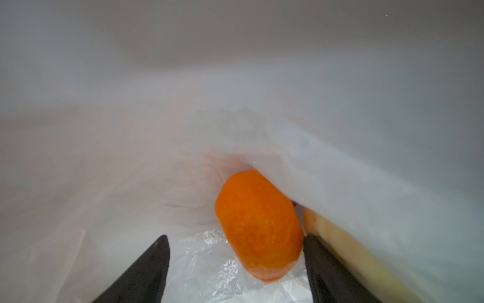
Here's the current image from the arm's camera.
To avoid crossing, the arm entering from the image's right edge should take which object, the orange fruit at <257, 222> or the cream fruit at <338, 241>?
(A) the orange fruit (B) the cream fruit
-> B
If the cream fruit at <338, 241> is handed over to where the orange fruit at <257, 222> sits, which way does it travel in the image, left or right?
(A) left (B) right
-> A
